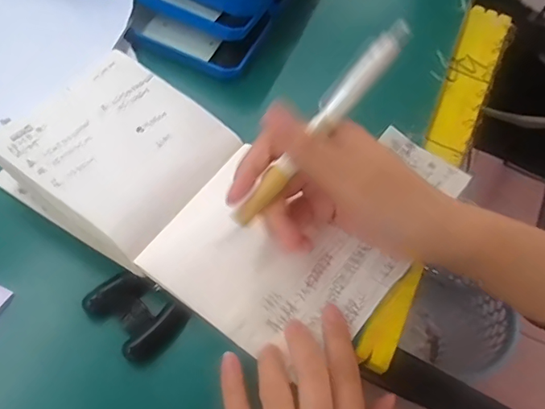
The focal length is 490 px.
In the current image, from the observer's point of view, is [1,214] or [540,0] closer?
[1,214]

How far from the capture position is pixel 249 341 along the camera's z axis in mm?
285

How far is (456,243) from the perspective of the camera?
28.1 cm

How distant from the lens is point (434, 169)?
348 mm

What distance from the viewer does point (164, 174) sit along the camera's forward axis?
1.025ft

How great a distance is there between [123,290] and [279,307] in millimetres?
95

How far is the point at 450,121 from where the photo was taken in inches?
16.16

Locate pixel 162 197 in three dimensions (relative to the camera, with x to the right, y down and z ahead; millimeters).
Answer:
(-69, -4, 302)

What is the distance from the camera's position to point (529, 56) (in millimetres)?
782

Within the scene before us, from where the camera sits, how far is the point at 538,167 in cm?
94.7

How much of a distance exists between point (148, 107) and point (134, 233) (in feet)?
0.331

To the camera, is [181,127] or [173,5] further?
[173,5]

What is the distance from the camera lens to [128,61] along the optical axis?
1.170 feet

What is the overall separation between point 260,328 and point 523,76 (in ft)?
2.310

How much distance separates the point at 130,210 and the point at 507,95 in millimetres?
743

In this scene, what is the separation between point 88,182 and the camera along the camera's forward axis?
29.0 centimetres

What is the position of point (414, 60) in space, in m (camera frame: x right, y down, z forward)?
(0.113, -0.116, 0.432)

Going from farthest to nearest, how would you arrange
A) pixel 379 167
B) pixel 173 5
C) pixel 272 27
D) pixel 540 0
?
pixel 540 0
pixel 272 27
pixel 173 5
pixel 379 167

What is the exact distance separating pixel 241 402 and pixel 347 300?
0.094 metres

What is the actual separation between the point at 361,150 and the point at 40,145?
19.0 cm

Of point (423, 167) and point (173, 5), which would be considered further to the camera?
point (173, 5)

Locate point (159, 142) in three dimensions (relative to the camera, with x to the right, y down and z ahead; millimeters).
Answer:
(-76, -40, 325)

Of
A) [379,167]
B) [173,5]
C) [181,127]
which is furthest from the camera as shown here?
[173,5]
